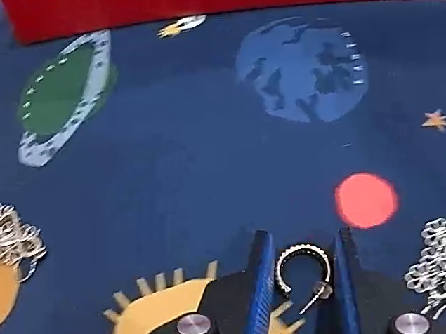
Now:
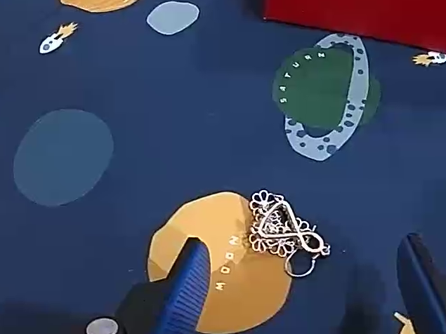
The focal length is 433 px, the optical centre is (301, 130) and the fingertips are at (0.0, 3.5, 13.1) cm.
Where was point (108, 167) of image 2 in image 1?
out of view
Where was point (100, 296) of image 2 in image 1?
out of view
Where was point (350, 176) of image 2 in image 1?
[75, 173]
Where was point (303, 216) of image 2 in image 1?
[27, 222]
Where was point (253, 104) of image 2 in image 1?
out of view
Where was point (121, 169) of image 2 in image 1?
out of view
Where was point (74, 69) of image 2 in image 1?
out of view
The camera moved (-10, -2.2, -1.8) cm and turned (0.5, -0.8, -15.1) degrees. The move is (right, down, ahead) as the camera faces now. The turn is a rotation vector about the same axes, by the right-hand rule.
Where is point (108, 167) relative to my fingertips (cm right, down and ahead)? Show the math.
Same point in image 1: out of view, so can't triangulate
Depth ≈ 14.3 cm
Right of the camera ≈ -6.9 cm
Down from the camera ≈ 1.3 cm
From the fingertips = (right, down, depth) - fingertips = (-6.9, 1.3, 14.3) - (0.0, 3.5, 13.1) = (-6.9, -2.2, 1.2) cm
Would the fingertips close on that exact spot? no
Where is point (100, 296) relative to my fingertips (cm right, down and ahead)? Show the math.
Same point in image 1: out of view, so can't triangulate
Depth ≈ 11.7 cm
Right of the camera ≈ -6.2 cm
Down from the camera ≈ 5.2 cm
From the fingertips = (right, down, depth) - fingertips = (-6.2, 5.2, 11.7) - (0.0, 3.5, 13.1) = (-6.2, 1.7, -1.4) cm
Would the fingertips close on that exact spot? no
